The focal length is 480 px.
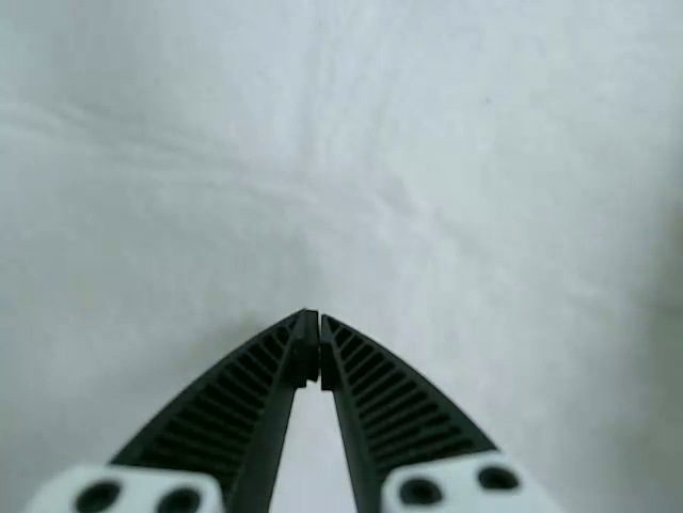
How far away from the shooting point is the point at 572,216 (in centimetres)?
14.0

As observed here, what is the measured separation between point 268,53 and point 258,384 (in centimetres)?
9.6

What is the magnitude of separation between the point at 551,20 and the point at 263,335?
0.402 feet

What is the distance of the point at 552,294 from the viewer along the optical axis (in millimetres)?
139

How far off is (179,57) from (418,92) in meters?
0.07

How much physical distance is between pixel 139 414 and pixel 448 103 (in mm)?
127

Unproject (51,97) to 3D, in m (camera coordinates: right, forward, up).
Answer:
(-0.086, 0.142, 0.047)

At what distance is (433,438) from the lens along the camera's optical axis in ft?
0.28

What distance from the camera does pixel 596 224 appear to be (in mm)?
140

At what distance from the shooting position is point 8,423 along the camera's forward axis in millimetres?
140

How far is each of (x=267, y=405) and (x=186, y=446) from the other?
0.02m

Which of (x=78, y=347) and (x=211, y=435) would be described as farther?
(x=78, y=347)

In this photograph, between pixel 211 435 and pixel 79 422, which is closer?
pixel 211 435

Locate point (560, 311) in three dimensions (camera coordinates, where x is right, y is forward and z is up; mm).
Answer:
(63, 139, -16)

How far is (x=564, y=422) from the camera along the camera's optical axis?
13.8cm

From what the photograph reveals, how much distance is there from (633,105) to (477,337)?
82 mm

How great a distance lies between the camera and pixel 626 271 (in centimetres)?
14.0

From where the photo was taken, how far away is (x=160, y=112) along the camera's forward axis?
0.14 meters

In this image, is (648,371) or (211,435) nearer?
(211,435)

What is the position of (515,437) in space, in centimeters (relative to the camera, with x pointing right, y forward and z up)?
(5.0, 13.8, -5.2)

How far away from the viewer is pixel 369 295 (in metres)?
0.14
